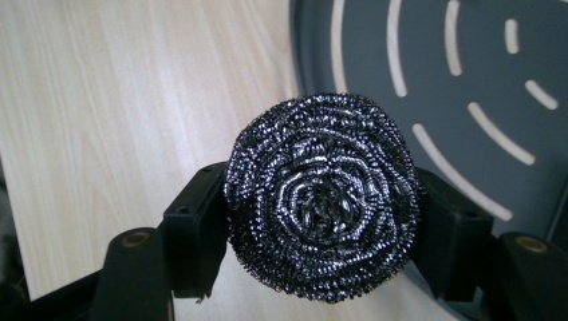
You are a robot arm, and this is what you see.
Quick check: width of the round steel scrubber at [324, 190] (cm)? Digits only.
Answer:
4
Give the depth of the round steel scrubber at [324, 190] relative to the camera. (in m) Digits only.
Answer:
0.06
